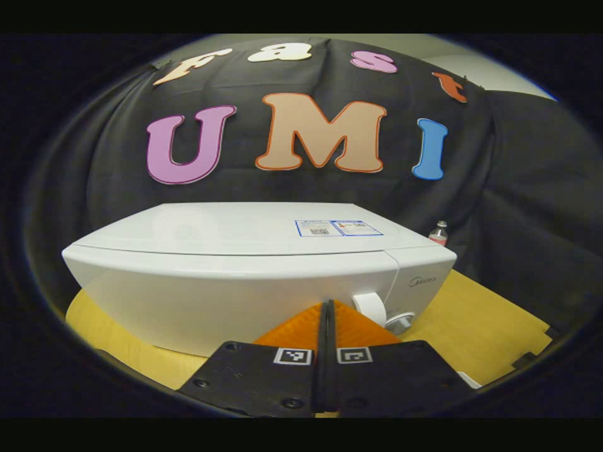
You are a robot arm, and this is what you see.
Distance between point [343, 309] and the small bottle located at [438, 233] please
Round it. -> ~54 cm
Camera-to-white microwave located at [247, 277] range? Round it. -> ~11 cm
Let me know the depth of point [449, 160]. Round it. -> ~53 cm
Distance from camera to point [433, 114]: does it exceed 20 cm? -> yes
